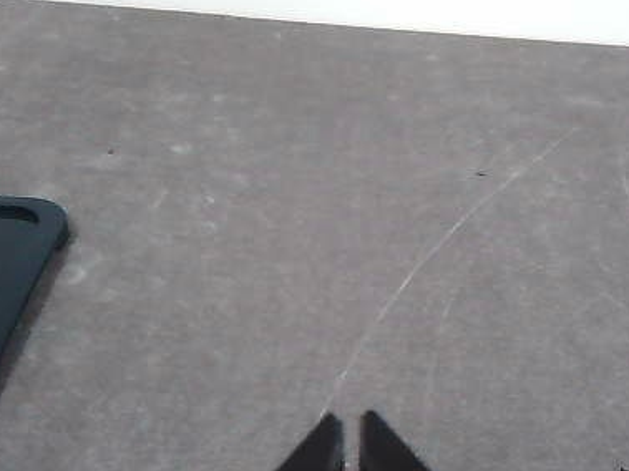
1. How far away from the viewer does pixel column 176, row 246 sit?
0.370 metres
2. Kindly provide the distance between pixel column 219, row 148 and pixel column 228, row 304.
0.155 metres
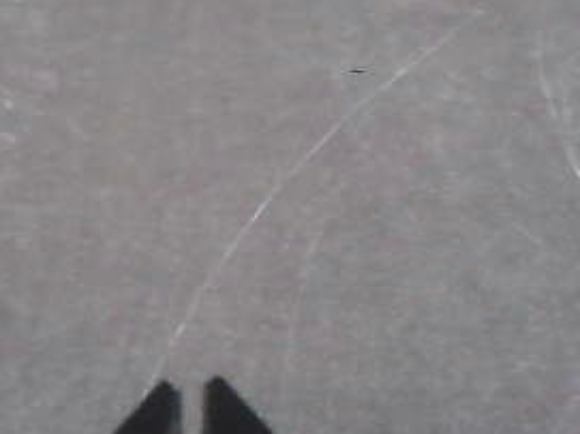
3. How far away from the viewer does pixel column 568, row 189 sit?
0.408 metres
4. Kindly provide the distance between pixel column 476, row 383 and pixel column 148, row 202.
0.132 metres
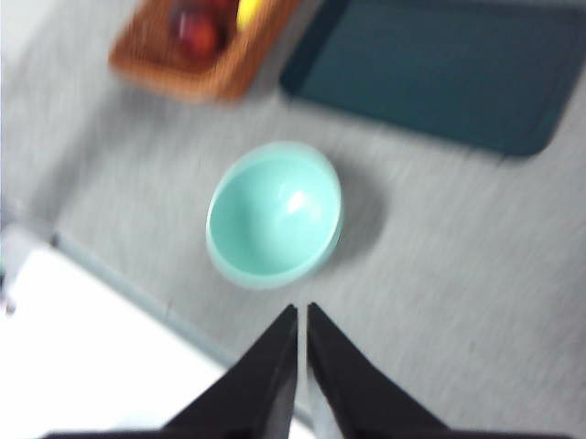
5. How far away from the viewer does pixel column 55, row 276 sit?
0.482 metres
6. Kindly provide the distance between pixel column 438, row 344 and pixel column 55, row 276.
0.426 metres
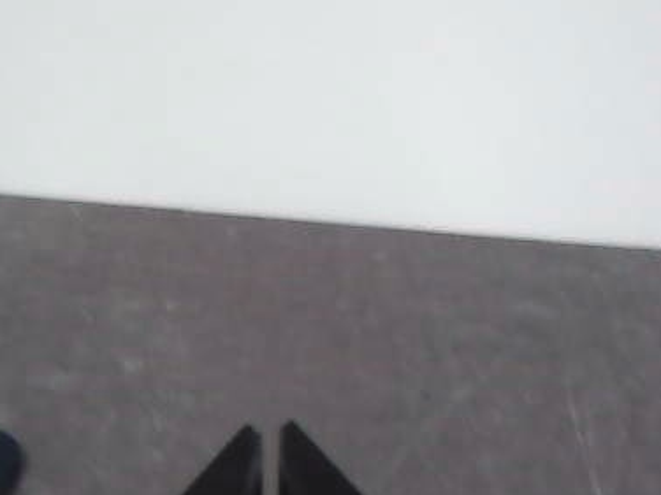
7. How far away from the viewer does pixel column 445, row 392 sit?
0.508 metres
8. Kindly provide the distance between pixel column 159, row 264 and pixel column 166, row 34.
0.198 metres
